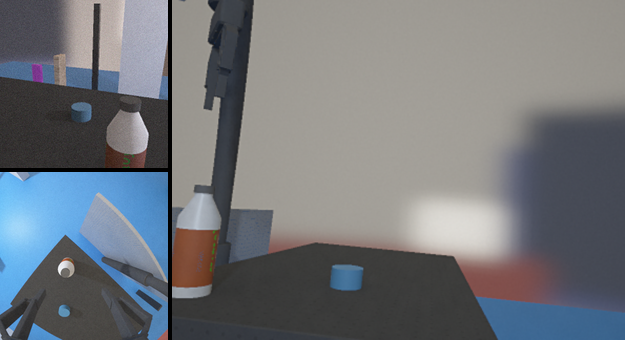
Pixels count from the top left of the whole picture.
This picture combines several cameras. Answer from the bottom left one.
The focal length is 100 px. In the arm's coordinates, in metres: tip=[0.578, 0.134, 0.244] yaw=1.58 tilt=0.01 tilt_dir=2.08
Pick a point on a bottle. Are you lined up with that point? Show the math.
Bottle: pixel (65, 266)
Going straight down, the gripper lands at: (73, 268)
Gap right in the picture ≈ -0.026 m
Gap up in the picture ≈ 0.015 m
Picture right, in the arm's axes = (cos(yaw), sin(yaw)) = (cos(1.58), sin(1.58)) = (-0.009, 1.000)
Picture up, in the arm's axes = (-sin(yaw), cos(yaw)) = (-1.000, -0.009)
Move = gap right × picture right + gap up × picture up = -0.026 × (-0.009, 1.000) + 0.015 × (-1.000, -0.009) = (-0.015, -0.026) m
Goal = tip + move = (0.578, 0.134) + (-0.015, -0.026) = (0.563, 0.108) m
Distance to move = √((-0.015)² + (-0.026)²) = 0.030 m
Lined up (within 0.02 m)? 0.030 ≥ 0.02, so no
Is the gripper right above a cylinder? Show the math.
Cylinder: pixel (64, 310)
Going straight down, the gripper lands at: (73, 268)
Gap right in the picture ≈ -0.052 m
Gap up in the picture ≈ -0.254 m
Picture right, in the arm's axes = (cos(yaw), sin(yaw)) = (cos(1.58), sin(1.58)) = (-0.009, 1.000)
Picture up, in the arm's axes = (-sin(yaw), cos(yaw)) = (-1.000, -0.009)
Move = gap right × picture right + gap up × picture up = -0.052 × (-0.009, 1.000) + (-0.254) × (-1.000, -0.009) = (0.254, -0.050) m
Goal = tip + move = (0.578, 0.134) + (0.254, -0.050) = (0.832, 0.084) m
Distance to move = √(0.254² + (-0.050)²) = 0.259 m
Lined up (within 0.02 m)? 0.259 ≥ 0.02, so no
